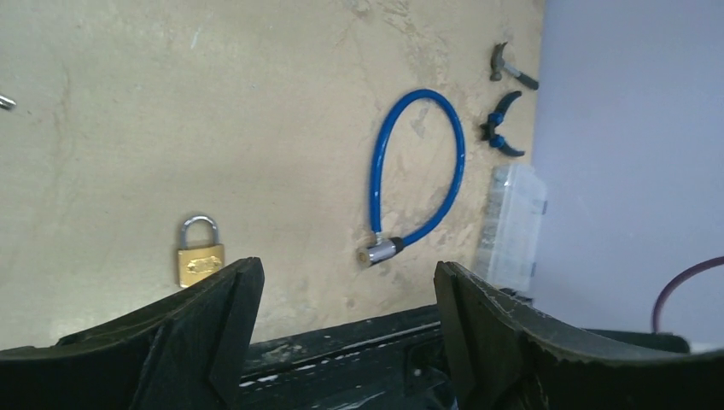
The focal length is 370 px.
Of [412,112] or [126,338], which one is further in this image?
[412,112]

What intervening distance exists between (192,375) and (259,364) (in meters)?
0.294

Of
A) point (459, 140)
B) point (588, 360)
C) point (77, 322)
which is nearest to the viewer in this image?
point (588, 360)

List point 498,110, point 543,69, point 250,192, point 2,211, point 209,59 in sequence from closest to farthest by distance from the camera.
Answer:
point 2,211
point 209,59
point 250,192
point 498,110
point 543,69

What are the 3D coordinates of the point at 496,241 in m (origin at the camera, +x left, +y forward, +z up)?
(-0.208, 0.592, -0.053)

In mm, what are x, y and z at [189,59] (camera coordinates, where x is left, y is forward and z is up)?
(142, 290, 118)

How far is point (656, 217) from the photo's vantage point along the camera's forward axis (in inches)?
24.05

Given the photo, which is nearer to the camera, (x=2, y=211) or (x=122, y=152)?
(x=2, y=211)

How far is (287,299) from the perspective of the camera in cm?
37.0

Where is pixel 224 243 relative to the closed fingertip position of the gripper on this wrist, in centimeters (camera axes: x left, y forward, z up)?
(11.8, 17.4, -0.7)

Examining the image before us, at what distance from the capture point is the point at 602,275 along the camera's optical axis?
663mm

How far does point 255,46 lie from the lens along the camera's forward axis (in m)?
0.326

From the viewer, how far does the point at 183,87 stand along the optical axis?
0.288 m

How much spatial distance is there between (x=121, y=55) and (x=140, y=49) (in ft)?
0.046

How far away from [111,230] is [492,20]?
1.972ft

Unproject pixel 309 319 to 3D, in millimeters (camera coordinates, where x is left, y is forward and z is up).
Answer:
(62, 390, -118)

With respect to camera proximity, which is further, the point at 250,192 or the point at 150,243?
the point at 250,192

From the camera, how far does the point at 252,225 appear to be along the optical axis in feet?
1.108

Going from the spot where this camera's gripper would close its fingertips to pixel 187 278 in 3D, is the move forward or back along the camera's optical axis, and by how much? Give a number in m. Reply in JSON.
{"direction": "forward", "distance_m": 0.144}

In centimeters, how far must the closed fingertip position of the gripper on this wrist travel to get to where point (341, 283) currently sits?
27.6

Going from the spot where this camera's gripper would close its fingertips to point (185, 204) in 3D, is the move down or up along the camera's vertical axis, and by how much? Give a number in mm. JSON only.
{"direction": "up", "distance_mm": 27}

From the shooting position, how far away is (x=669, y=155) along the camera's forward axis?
60.3cm

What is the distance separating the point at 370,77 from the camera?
42.3cm

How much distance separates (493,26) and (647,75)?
0.293m

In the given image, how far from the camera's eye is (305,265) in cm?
38.1

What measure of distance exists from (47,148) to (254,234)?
0.525ft

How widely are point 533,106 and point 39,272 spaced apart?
29.90 inches
